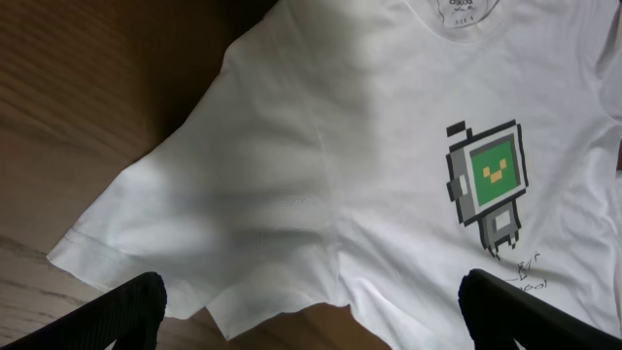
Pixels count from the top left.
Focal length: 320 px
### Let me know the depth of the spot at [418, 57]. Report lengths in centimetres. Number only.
28.0

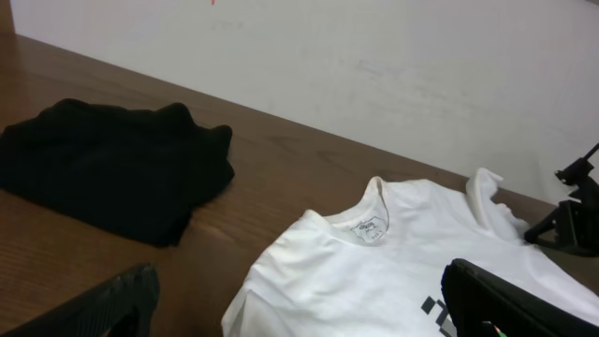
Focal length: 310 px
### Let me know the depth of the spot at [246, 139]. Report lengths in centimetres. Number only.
49.3

